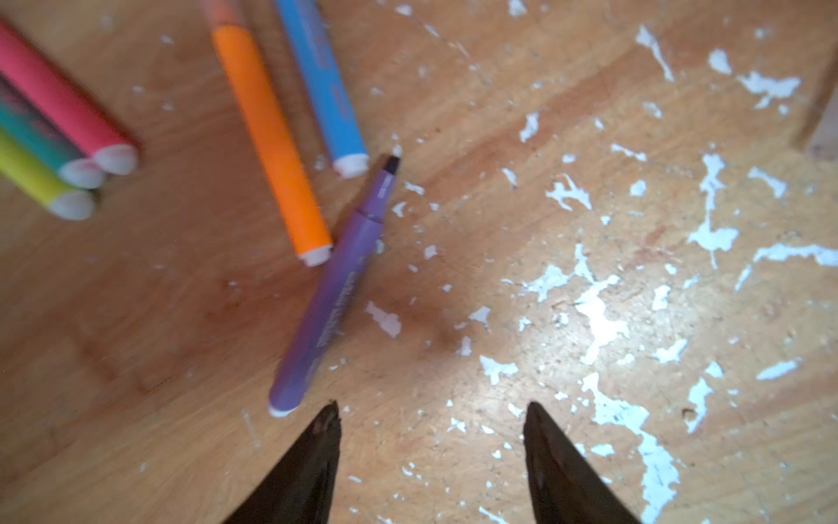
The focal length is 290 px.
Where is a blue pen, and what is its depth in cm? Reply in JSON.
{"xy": [324, 73], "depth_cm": 12.0}
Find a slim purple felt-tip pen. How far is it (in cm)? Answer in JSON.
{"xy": [356, 244], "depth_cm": 12.6}
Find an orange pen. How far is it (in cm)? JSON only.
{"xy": [237, 49], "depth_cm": 12.2}
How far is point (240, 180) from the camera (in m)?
0.14
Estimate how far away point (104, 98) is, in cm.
14.6
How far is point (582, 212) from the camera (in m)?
0.12
